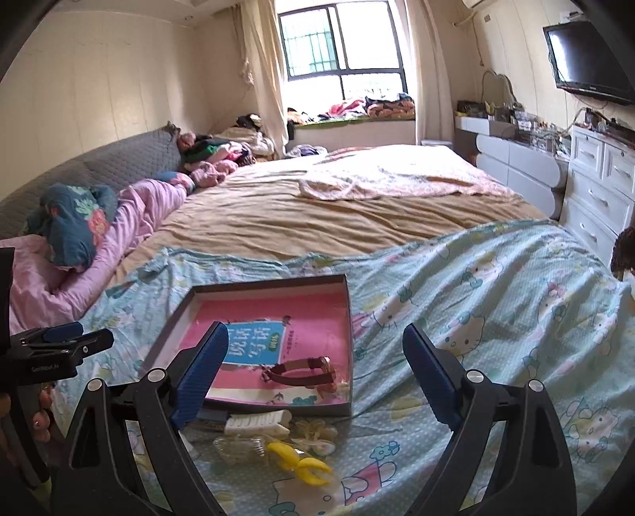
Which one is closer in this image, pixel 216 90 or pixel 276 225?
pixel 276 225

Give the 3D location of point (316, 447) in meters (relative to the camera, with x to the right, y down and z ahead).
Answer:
(0.002, 0.185, 0.189)

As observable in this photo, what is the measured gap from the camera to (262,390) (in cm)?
27.1

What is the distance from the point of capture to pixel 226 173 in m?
1.584

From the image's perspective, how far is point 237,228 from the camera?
29.15 inches

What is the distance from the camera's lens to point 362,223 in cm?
61.1

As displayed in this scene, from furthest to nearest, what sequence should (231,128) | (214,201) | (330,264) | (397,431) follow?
(231,128) > (214,201) > (330,264) > (397,431)

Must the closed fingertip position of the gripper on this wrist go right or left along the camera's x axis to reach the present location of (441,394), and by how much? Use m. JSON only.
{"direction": "right", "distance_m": 0.046}

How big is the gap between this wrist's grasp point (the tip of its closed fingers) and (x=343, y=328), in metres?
0.226

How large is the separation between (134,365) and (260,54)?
2.903 m

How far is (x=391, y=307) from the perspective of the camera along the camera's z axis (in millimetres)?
345

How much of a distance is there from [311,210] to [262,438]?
64.6 centimetres

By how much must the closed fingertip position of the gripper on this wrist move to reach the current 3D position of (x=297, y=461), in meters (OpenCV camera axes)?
(-0.018, 0.147, 0.037)

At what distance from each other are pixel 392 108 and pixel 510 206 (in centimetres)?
231.9

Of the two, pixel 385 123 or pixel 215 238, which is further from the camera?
pixel 385 123

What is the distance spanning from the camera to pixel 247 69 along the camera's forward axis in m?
2.053

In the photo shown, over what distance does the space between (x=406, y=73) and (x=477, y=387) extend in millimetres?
3409

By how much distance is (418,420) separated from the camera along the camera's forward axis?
20.3 centimetres

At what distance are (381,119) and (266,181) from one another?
6.394 ft

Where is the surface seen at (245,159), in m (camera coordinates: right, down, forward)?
(-0.624, -0.901, 1.976)

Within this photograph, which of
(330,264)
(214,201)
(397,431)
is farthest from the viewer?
(214,201)

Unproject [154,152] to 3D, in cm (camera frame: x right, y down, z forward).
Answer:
(-132.7, -89.6, 154.4)

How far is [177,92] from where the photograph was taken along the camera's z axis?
6.133ft

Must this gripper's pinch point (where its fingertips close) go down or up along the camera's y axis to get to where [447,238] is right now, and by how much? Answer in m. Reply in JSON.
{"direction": "up", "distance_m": 0.084}

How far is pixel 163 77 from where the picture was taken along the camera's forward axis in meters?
1.623

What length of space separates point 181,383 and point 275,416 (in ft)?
0.586

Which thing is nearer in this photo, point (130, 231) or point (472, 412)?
point (472, 412)
